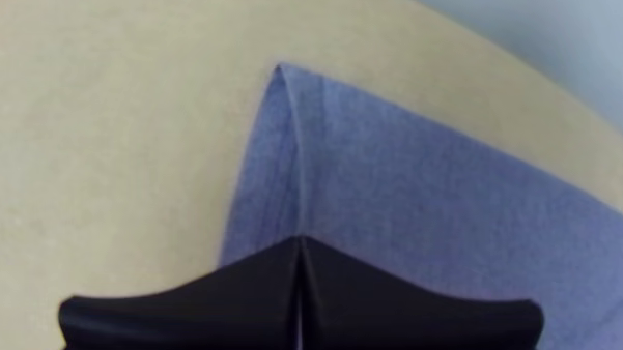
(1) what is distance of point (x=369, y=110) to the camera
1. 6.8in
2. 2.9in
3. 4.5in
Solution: 1
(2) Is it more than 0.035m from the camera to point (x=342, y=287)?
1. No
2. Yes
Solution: 2
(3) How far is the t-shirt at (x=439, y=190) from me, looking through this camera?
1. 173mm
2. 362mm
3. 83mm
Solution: 1
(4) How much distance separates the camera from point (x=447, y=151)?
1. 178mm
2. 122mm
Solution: 1
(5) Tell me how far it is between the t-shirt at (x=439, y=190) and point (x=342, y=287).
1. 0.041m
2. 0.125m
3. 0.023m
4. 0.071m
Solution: 2
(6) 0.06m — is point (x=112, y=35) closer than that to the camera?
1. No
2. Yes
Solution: 1
